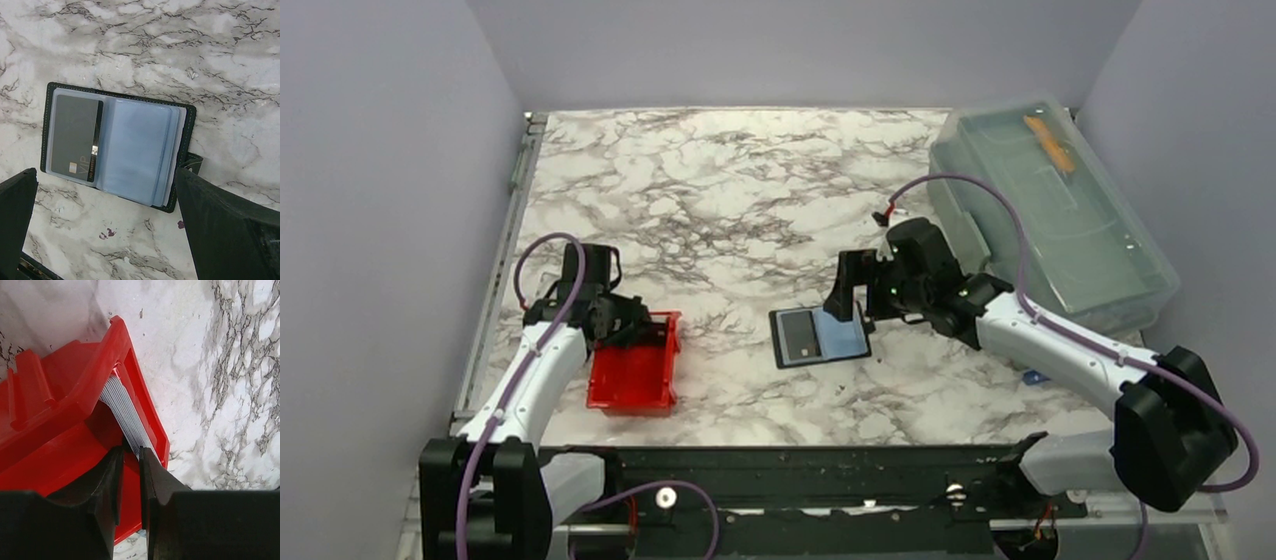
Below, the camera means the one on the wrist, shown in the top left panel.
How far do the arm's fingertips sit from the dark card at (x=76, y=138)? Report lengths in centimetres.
11.2 cm
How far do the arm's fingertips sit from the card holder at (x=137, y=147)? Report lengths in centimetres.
8.6 cm
